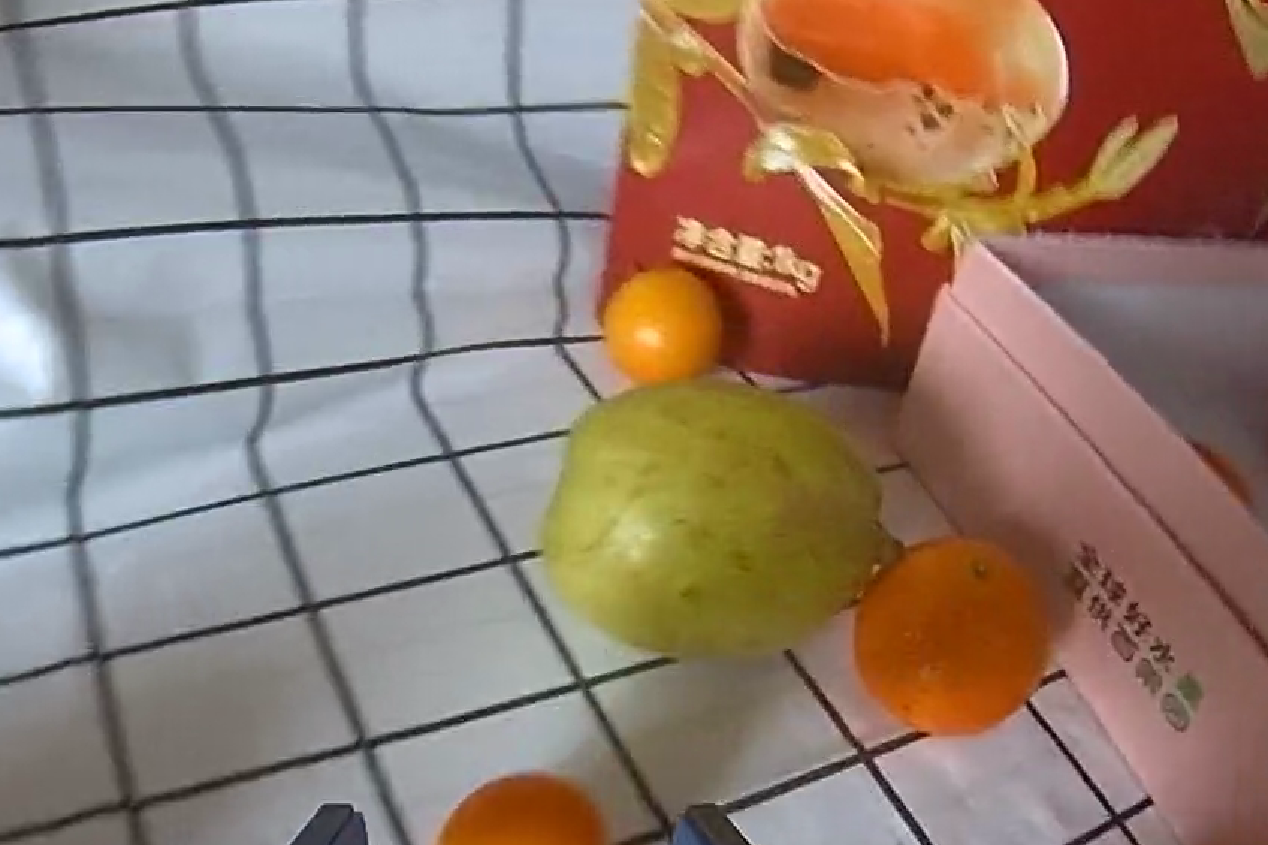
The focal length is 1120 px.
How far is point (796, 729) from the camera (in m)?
0.227
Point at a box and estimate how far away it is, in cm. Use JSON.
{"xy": [1186, 621], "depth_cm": 20.2}
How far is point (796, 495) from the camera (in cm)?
20.4
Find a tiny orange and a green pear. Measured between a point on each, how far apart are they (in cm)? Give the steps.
Tiny orange: pixel (663, 322), depth: about 29.4 cm
Green pear: pixel (708, 519), depth: about 20.2 cm
Offset across the image: about 5.7 cm
Depth offset = 29.4 - 20.2 = 9.2 cm
Distance = sqrt(offset across the image^2 + depth offset^2) = sqrt(5.7^2 + 9.2^2) = 10.8 cm
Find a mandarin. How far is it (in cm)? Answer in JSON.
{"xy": [954, 636], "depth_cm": 21.1}
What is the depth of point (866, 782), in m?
0.219
